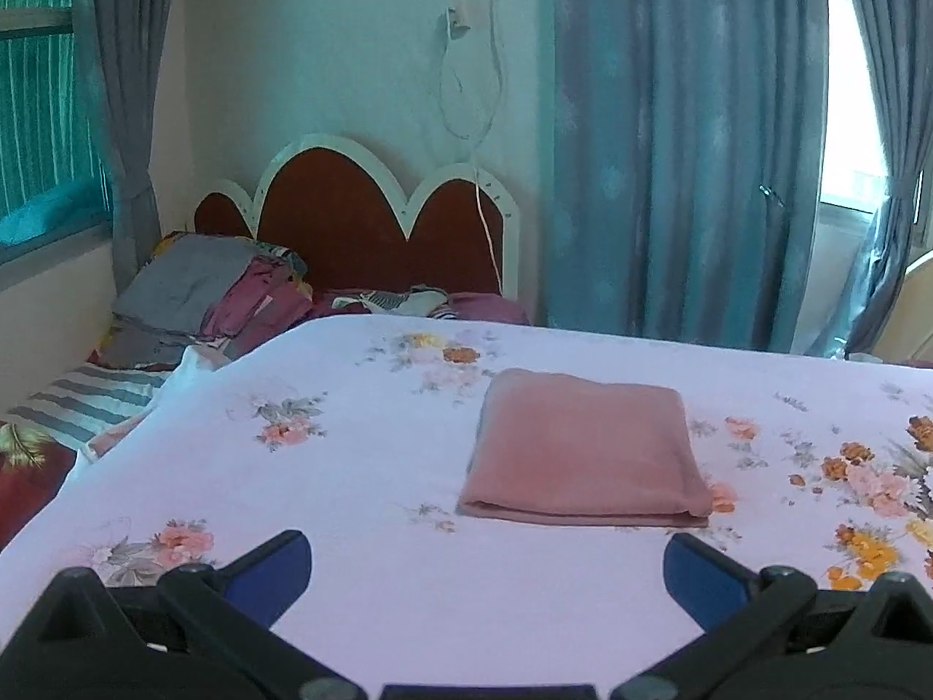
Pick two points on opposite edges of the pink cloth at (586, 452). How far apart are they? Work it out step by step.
Physical span: about 23.2 cm
Opposite edges: (475, 441), (696, 463)
Span in pixels = sqrt((696 - 475)^2 + (463 - 441)^2) = 222 px
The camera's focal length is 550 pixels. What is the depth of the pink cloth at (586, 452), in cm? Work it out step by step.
Distance = focal length * physical span / span in pixels = 550 * 23.2 / 222 = 57.5 cm
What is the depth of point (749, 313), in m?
1.538
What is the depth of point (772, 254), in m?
1.450
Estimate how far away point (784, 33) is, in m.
1.130
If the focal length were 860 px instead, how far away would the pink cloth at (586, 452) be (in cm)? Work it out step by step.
Distance = focal length * physical span / span in pixels = 860 * 23.2 / 222 = 89.9 cm
